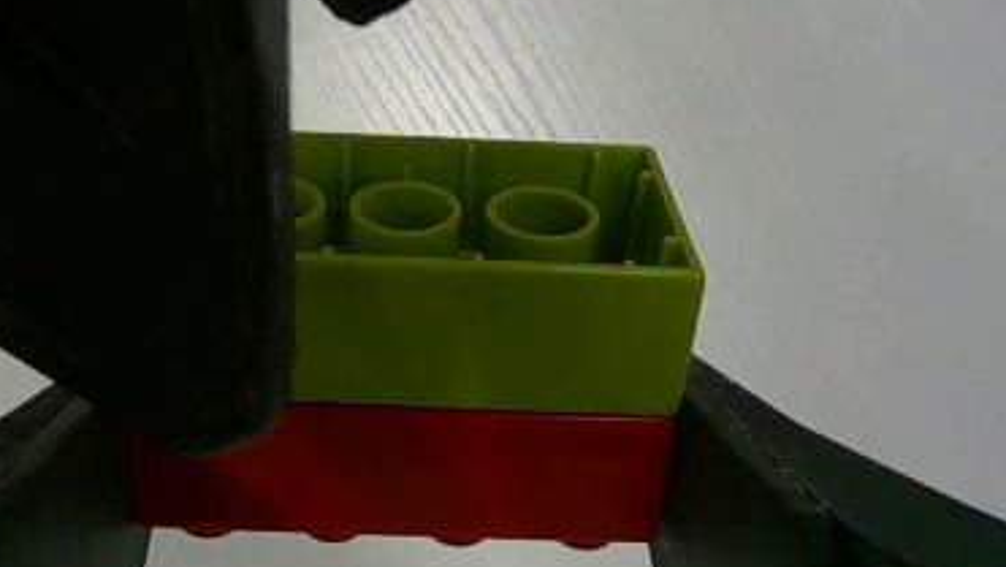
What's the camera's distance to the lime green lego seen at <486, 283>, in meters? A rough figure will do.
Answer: 0.11 m
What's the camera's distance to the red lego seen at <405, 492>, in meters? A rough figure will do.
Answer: 0.13 m
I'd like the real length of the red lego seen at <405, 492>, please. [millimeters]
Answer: 62 mm
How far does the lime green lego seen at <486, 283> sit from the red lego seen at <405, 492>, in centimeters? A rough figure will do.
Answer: 3 cm
